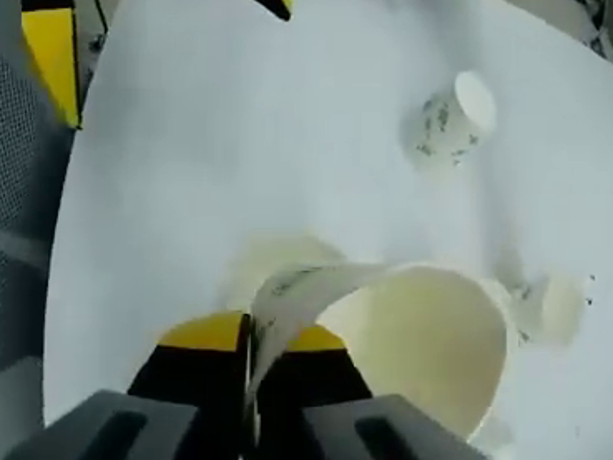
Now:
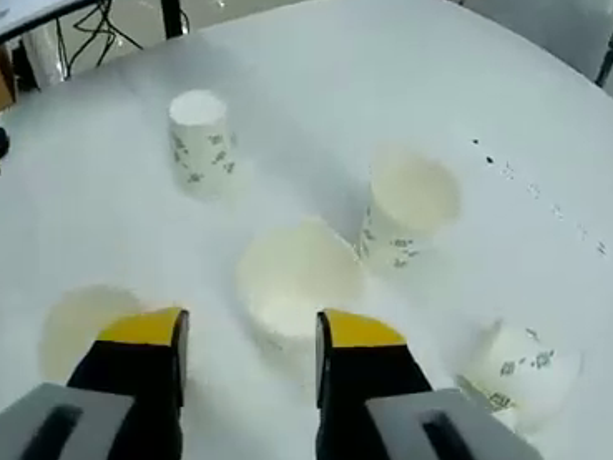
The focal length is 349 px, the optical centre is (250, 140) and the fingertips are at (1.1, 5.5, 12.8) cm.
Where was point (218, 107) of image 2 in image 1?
[492, 113]
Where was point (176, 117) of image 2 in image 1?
[460, 97]
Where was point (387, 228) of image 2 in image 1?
[530, 319]
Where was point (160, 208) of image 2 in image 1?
[370, 152]
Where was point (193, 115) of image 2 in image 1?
[473, 107]
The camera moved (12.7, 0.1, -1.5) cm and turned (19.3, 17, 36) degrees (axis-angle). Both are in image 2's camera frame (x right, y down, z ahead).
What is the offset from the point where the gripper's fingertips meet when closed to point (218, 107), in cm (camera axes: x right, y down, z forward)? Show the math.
In image 1: (492, 113)
Lens distortion: too large to triangulate
Depth by eye ~ 30.3 cm
Right of the camera = (x - centre x) * depth / focal length = (218 - 250) * 30.3 / 349 = -2.8 cm
Down from the camera = (y - centre y) * depth / focal length = (107 - 140) * 30.3 / 349 = -2.9 cm
Offset = (right, down, depth) - fingertips = (-2.8, -2.9, 30.3) - (1.1, 5.5, 12.8) = (-3.9, -8.4, 17.5) cm
Between the fingers? no
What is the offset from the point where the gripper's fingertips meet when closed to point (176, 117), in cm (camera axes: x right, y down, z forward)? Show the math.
In image 1: (460, 97)
Lens distortion: too large to triangulate
Depth by eye ~ 29.3 cm
Right of the camera = (x - centre x) * depth / focal length = (176 - 250) * 29.3 / 349 = -6.2 cm
Down from the camera = (y - centre y) * depth / focal length = (117 - 140) * 29.3 / 349 = -1.9 cm
Offset = (right, down, depth) - fingertips = (-6.2, -1.9, 29.3) - (1.1, 5.5, 12.8) = (-7.3, -7.4, 16.5) cm
Between the fingers? no
